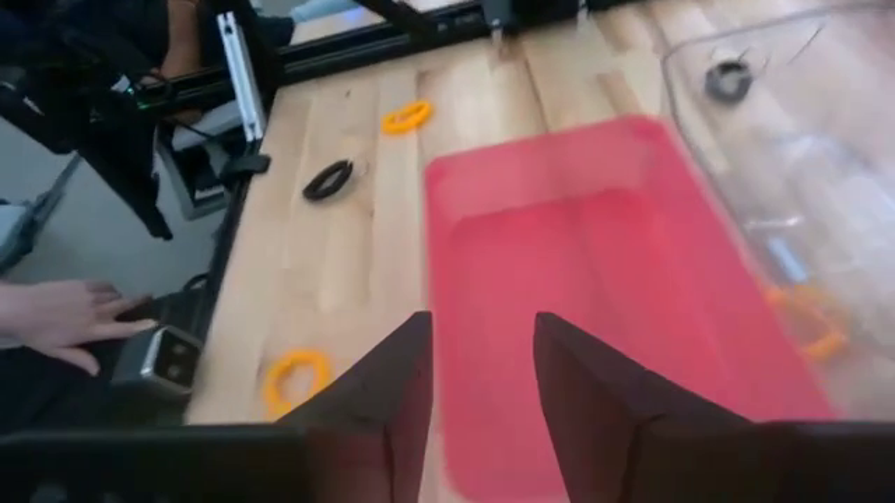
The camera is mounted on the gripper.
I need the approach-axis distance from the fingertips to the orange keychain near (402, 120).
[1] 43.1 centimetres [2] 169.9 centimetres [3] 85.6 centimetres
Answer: 1
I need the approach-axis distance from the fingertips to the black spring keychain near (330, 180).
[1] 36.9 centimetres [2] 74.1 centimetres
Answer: 1
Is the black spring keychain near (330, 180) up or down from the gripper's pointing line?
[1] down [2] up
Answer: 1
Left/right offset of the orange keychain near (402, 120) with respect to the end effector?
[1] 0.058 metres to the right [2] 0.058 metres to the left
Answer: 2
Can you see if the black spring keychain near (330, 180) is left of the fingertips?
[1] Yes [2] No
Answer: 1
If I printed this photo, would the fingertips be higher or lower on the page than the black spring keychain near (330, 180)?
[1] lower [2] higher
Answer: 1
